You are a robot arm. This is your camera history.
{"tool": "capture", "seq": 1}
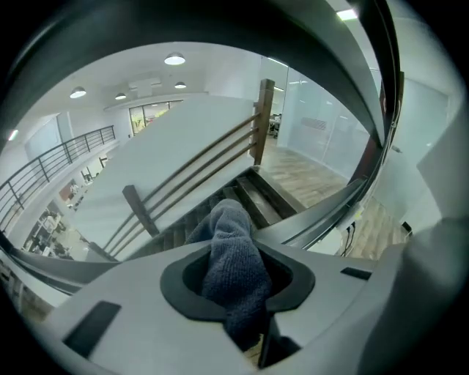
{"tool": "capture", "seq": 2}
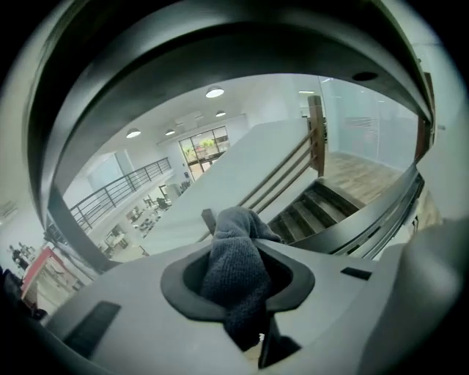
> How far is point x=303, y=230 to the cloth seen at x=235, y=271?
1.63 meters
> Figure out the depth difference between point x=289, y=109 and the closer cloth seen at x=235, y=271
1.90 meters
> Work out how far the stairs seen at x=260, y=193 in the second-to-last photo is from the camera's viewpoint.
1.39 meters
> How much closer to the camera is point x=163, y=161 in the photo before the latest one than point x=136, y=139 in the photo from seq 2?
2.74 meters
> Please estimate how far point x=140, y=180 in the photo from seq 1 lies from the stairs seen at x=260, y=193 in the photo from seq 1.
1.64 meters
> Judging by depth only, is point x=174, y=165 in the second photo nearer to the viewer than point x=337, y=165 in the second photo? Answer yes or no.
No
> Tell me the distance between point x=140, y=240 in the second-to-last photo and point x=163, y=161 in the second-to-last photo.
1.75 meters
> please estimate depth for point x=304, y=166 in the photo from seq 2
1.51 meters
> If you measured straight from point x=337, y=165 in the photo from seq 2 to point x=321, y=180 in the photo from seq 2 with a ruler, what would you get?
0.81 meters
